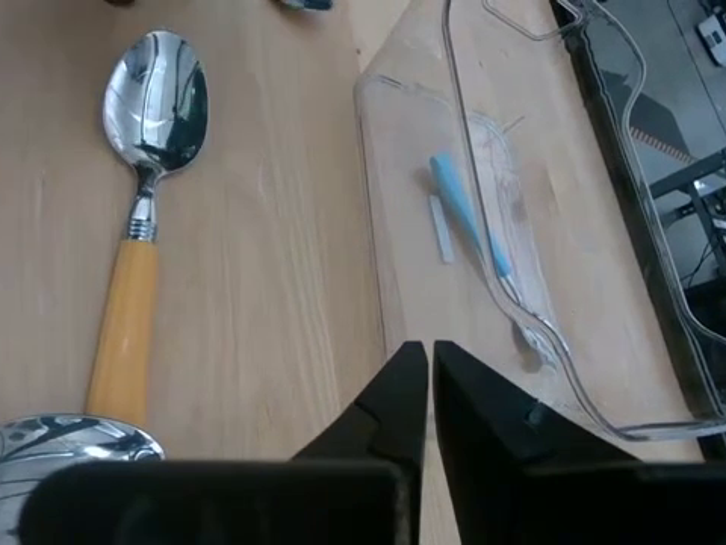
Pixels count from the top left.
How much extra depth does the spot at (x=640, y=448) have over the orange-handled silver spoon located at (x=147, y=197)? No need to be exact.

148 mm

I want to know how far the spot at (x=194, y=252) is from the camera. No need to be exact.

210 mm

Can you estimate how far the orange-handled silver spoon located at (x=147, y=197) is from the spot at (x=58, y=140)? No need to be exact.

38 mm

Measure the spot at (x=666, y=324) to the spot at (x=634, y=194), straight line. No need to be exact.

127 mm

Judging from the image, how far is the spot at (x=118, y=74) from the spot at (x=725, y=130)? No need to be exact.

4746 mm

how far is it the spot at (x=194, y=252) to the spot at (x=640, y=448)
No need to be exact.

339 mm

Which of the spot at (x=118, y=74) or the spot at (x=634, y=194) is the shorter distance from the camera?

The spot at (x=118, y=74)

